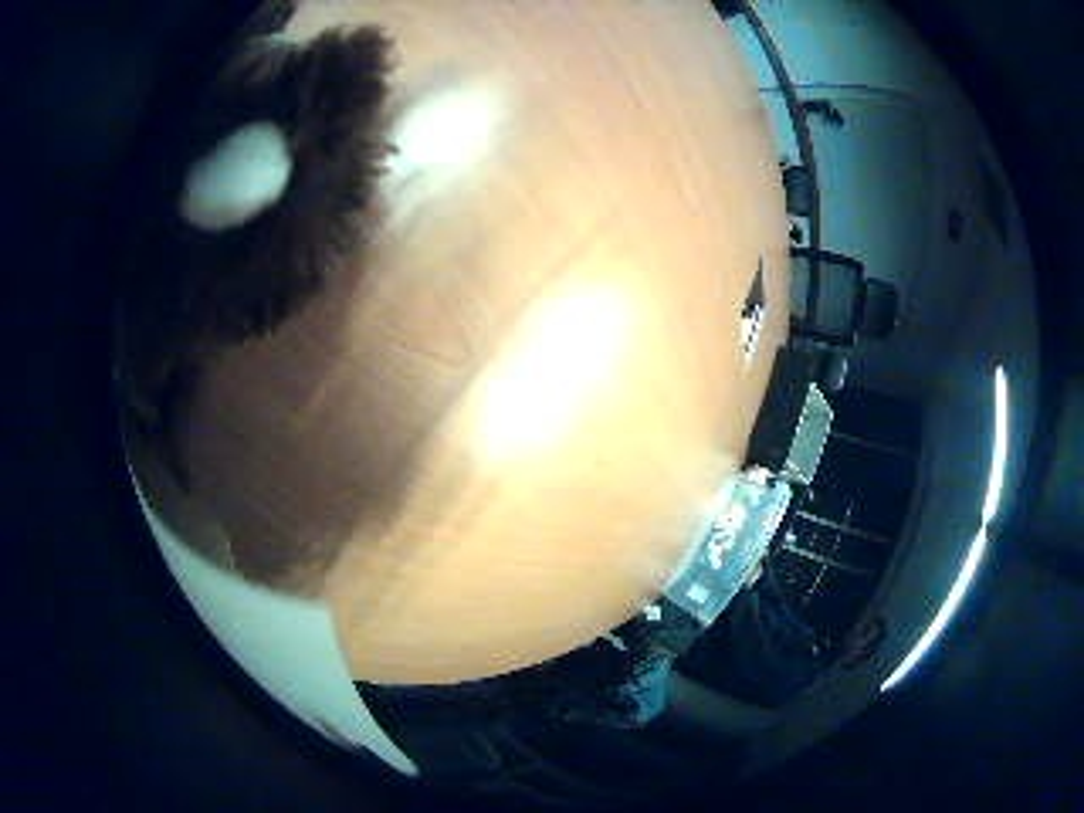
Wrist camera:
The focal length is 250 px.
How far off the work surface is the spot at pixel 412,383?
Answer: around 0mm
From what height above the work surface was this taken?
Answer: around 98mm
